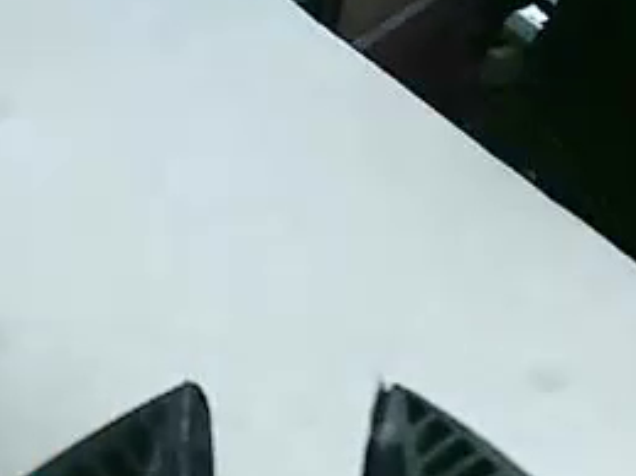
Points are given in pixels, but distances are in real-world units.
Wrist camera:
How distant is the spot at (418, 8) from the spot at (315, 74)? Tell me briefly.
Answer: approx 1217 mm
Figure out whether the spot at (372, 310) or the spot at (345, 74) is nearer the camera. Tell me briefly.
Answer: Pretty sure it's the spot at (372, 310).
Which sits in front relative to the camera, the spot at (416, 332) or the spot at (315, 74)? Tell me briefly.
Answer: The spot at (416, 332), it seems.
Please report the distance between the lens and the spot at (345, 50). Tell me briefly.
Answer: About 650 mm.
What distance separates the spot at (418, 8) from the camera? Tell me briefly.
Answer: It's roughly 1799 mm from the lens.
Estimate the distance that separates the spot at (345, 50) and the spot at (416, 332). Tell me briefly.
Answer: About 203 mm, straight-line.
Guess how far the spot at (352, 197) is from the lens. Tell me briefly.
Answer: About 570 mm.
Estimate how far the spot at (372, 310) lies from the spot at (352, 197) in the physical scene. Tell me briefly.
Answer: I'd say 72 mm.
